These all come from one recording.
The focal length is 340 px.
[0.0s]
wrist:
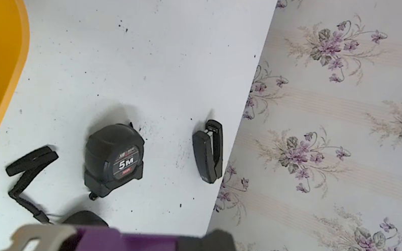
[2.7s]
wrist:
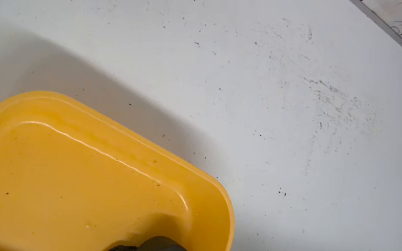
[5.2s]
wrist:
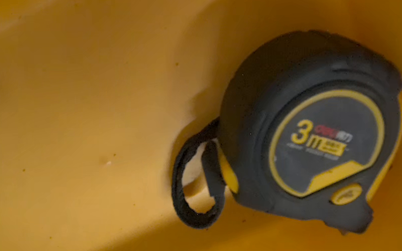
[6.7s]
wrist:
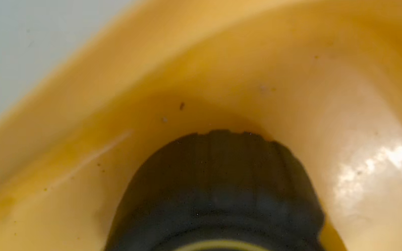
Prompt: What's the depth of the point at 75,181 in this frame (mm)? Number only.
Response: 108

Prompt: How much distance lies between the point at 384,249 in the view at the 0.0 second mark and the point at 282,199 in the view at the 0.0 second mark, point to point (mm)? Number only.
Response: 193

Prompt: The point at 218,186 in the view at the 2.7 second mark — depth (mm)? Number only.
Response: 332

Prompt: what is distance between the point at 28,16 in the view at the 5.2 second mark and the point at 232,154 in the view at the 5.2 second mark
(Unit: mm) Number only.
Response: 88

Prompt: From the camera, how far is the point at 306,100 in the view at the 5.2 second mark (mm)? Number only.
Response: 105

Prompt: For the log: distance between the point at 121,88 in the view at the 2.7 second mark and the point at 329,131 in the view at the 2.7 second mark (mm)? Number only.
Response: 350

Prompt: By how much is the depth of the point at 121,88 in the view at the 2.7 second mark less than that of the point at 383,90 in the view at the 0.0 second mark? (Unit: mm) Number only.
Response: 302

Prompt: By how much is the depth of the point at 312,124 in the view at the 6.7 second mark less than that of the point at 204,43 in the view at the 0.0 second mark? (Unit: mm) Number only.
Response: 421

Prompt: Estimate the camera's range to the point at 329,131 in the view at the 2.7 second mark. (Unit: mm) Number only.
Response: 550

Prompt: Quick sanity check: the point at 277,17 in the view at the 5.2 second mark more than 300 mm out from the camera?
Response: nope

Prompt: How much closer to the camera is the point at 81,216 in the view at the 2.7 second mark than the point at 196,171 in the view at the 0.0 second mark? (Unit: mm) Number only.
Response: 281

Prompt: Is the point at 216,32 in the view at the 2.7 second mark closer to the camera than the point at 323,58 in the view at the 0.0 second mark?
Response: yep

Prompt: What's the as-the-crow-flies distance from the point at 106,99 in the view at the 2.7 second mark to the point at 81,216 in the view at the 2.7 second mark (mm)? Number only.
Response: 110

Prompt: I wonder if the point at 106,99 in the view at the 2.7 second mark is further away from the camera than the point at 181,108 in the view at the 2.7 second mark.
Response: nope

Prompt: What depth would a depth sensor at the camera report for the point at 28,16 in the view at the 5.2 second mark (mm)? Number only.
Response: 121

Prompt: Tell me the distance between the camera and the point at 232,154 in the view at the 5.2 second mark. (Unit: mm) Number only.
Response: 115

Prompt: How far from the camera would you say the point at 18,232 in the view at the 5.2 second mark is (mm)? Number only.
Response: 156

